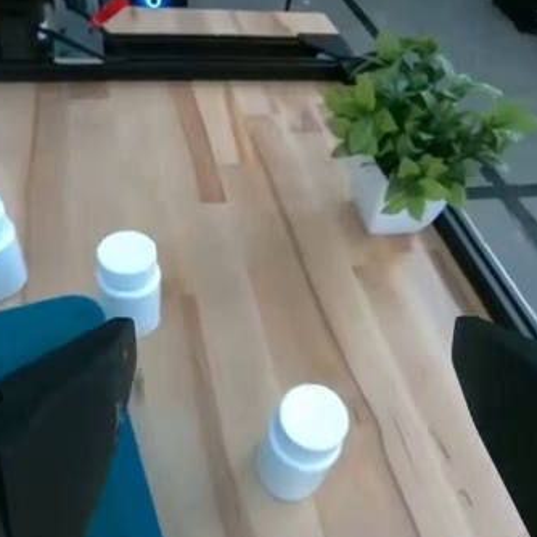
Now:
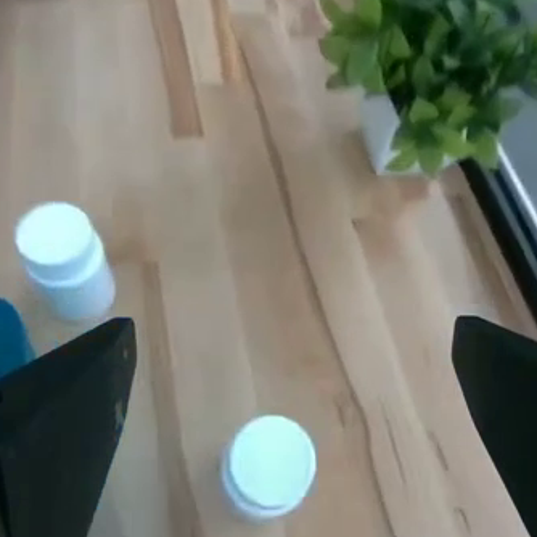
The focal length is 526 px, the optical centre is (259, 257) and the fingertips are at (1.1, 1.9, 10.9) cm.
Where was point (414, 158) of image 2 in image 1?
[402, 205]
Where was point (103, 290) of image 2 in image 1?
[155, 310]
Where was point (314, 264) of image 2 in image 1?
[324, 300]
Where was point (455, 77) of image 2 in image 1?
[429, 150]
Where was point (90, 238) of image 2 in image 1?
[154, 259]
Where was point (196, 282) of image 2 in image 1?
[228, 310]
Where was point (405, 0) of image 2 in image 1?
[390, 93]
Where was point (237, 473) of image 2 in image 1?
[287, 424]
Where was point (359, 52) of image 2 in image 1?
[358, 128]
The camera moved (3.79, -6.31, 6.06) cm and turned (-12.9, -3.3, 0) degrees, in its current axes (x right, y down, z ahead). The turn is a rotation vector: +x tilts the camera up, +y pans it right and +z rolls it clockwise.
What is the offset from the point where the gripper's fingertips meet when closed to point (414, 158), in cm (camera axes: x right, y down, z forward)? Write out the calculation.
Match in image 1: (402, 205)
Lens distortion: small
Corrected for the turn = (402, 205) rotated by (12.9, 3.3, 0) degrees = (443, 78)
Parallax in y = 78 − 158 = -80 px
Pixels from centre = 78 − 257 = -179 px
Depth = (focal length × move down − pixels from centre × move ahead) ÷ parallax = (526 × (-6.31) − (-179) × 6.06) ÷ (-80) = (-3319.06 − (-1084.74)) ÷ (-80) = -2234.32 ÷ (-80) = 27.9 cm
Right of the camera = (x − centre x) × depth ÷ focal length = (414 − 259) × 27.9 ÷ 526 = 8.2 cm
Down from the camera = (y − centre y) × depth ÷ focal length = (158 − 257) × 27.9 ÷ 526 = -5.3 cm
From the fingertips = (right, down, depth) − fingertips = (8.2, -5.3, 27.9) − (1.1, 1.9, 10.9) = (7.1, -7.2, 17.0) cm
Between the fingers? no
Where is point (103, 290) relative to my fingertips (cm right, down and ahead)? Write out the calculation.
Match in image 1: (155, 310)
Lens distortion: small
Corrected for the turn = (155, 310) rotated by (12.9, 3.3, 0) degrees = (186, 191)
Parallax in y = 191 − 290 = -99 px
Pixels from centre = 191 − 257 = -66 px
Depth = (focal length × move down − pixels from centre × move ahead) ÷ parallax = (526 × (-6.31) − (-66) × 6.06) ÷ (-99) = (-3319.06 − (-399.96)) ÷ (-99) = -2919.1 ÷ (-99) = 29.5 cm
Right of the camera = (x − centre x) × depth ÷ focal length = (103 − 259) × 29.5 ÷ 526 = -8.7 cm
Down from the camera = (y − centre y) × depth ÷ focal length = (290 − 257) × 29.5 ÷ 526 = 1.9 cm
From the fingertips = (right, down, depth) − fingertips = (-8.7, 1.9, 29.5) − (1.1, 1.9, 10.9) = (-9.8, 0.0, 18.6) cm
Between the fingers? no
